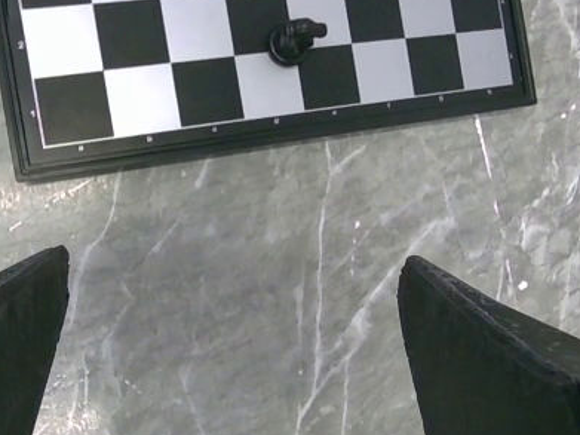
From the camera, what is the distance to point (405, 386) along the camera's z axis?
37.4 cm

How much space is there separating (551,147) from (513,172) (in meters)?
0.036

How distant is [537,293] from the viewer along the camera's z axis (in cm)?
40.5

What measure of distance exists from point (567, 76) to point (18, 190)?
0.367 m

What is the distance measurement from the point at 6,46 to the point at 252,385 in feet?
0.752

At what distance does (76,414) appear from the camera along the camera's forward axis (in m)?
0.312

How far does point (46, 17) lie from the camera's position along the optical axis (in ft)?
0.941

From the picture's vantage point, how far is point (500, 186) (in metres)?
0.396

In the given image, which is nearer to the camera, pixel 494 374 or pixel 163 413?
pixel 494 374

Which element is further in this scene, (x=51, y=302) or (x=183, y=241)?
(x=183, y=241)

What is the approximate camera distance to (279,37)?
30.8 centimetres

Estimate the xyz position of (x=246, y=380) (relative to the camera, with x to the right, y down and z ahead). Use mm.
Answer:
(-25, 95, 342)

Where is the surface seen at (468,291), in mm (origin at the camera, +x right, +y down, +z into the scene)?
(35, 14, 117)

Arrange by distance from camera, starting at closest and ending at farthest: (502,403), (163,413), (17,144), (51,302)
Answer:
1. (502,403)
2. (51,302)
3. (17,144)
4. (163,413)

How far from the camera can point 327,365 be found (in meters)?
0.358

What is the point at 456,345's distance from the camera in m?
0.109

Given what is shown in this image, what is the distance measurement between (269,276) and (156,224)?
0.073 m

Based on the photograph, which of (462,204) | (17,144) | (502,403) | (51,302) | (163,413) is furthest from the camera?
(462,204)

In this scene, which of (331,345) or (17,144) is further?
(331,345)

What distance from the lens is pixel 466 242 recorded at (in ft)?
1.271

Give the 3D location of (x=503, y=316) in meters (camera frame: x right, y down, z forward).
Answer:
(0.037, 0.017, 0.103)

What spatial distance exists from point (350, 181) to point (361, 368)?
4.55 inches

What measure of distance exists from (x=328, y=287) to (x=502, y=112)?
0.169 m
